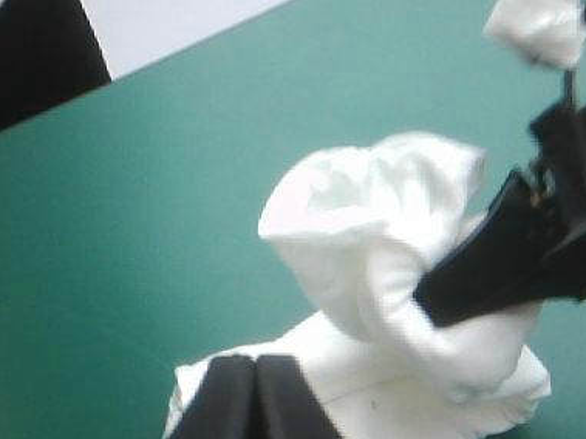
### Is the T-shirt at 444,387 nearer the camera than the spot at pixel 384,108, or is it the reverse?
The T-shirt at 444,387 is closest.

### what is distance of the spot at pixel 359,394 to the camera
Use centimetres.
Roughly 50cm.

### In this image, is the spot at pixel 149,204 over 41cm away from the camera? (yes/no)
Yes

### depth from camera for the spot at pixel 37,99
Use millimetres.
Roughly 793mm from the viewpoint.

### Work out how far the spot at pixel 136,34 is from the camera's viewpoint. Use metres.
It's roughly 1.71m from the lens.

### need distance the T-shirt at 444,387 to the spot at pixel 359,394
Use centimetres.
I get 12cm.

